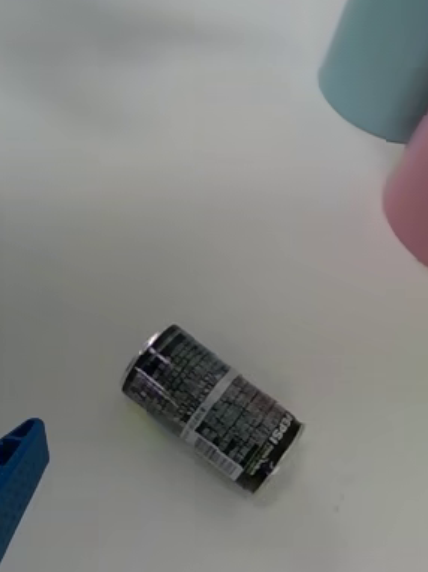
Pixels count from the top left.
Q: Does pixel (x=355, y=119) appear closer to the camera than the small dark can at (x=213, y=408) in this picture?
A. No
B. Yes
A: A
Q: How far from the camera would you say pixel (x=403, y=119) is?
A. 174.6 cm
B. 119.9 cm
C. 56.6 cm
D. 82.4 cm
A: C
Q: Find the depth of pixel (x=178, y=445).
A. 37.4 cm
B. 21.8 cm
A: A
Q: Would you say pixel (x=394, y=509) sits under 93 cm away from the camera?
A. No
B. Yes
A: B
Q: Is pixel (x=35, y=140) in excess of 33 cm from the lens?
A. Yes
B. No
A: A
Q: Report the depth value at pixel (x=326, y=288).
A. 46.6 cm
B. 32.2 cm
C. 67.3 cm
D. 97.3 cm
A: A
